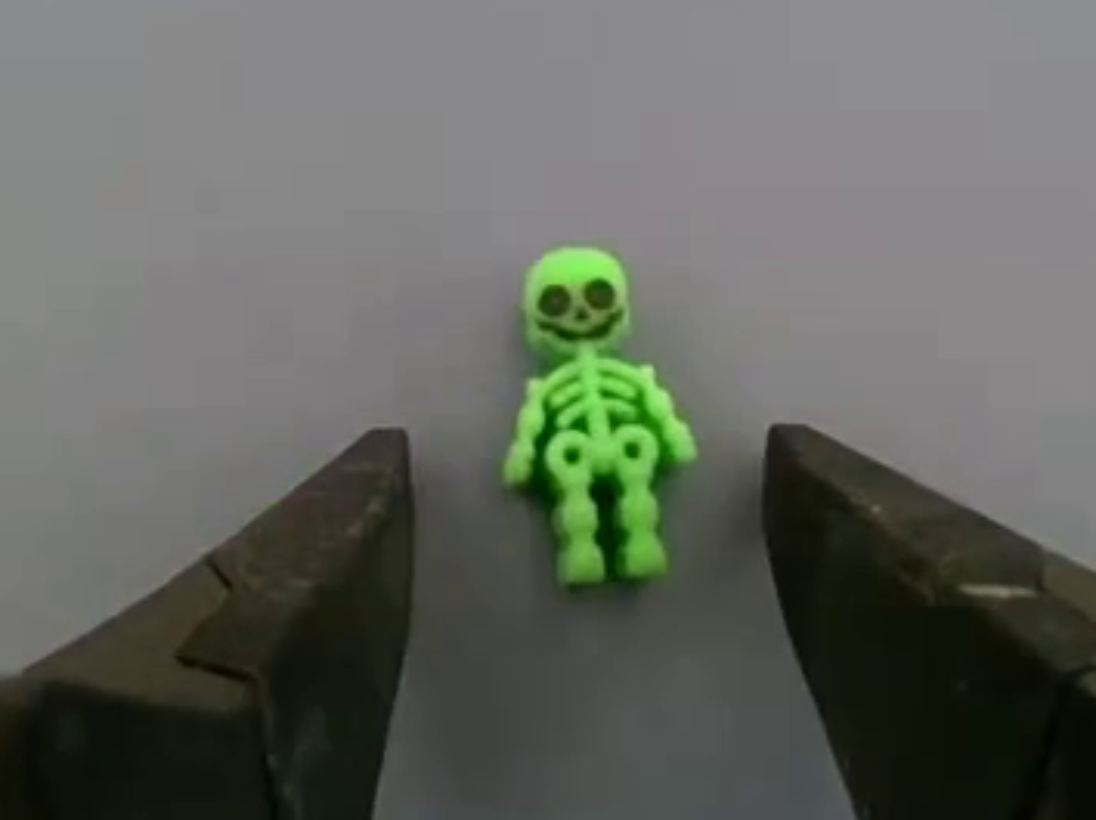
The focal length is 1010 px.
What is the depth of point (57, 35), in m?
0.127
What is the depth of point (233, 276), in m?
0.118
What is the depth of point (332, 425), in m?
0.114
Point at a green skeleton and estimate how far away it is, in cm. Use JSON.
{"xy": [599, 434], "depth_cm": 10.4}
